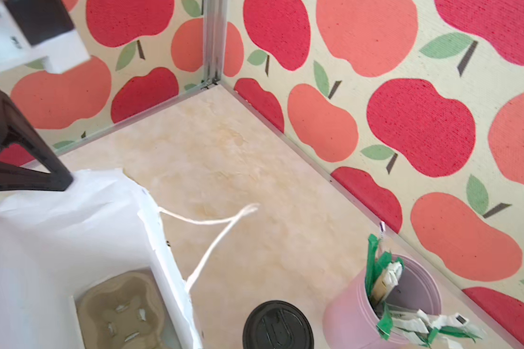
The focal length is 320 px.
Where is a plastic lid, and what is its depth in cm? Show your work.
Pixel: (277, 340)
Opposite edges: (243, 341), (312, 341)
Apparent size = 312 - 243 = 69 px
Real size ≈ 8.4 cm
Distance from the camera = focal length * real size / apparent size = 320 * 8.4 / 69 = 39.0 cm
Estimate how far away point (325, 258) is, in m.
0.589
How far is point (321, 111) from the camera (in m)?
0.669
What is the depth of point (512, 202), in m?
0.491
